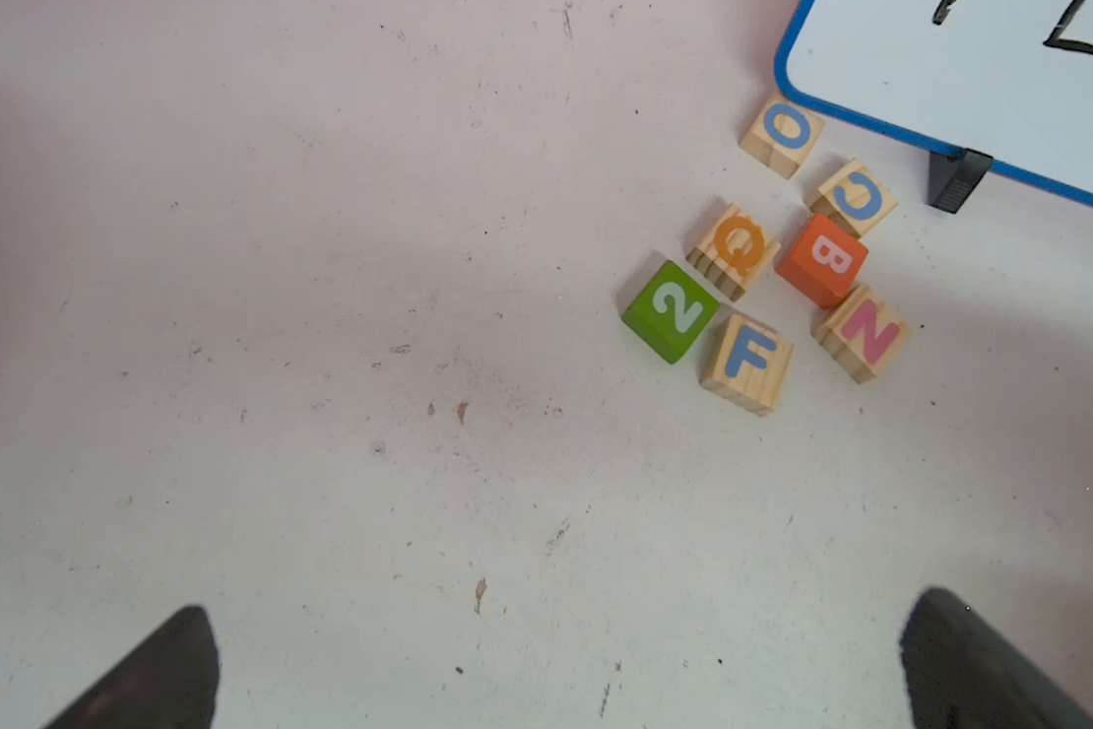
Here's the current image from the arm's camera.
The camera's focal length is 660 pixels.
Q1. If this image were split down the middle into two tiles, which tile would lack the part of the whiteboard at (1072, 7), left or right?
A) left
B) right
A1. A)

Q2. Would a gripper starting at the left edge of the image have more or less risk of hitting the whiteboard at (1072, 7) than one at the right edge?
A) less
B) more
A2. A)

